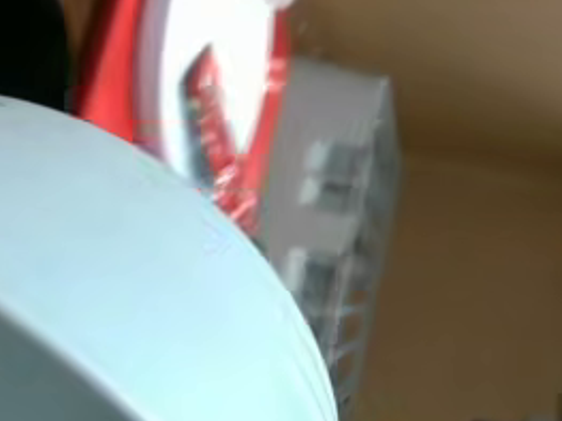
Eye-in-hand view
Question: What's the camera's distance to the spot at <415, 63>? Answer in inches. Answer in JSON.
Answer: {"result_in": 36.6}

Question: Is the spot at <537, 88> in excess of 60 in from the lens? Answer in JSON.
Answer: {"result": false}

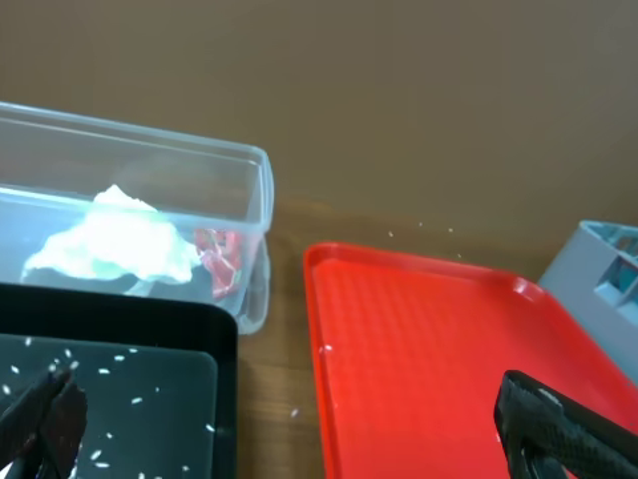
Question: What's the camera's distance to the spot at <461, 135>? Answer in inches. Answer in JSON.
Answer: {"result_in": 24.4}

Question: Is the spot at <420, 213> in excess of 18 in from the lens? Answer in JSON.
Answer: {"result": true}

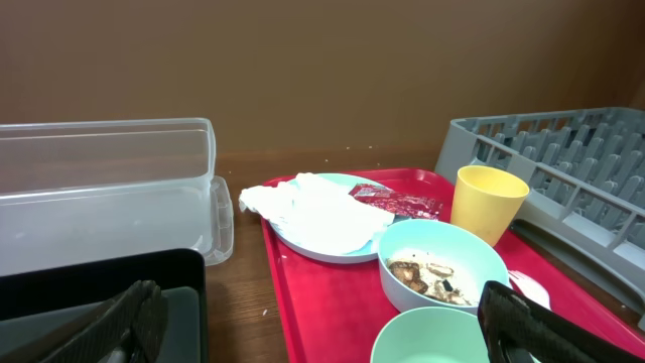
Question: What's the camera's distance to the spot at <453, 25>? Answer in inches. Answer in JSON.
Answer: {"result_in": 24.4}

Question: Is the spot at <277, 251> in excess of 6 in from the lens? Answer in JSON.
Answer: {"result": true}

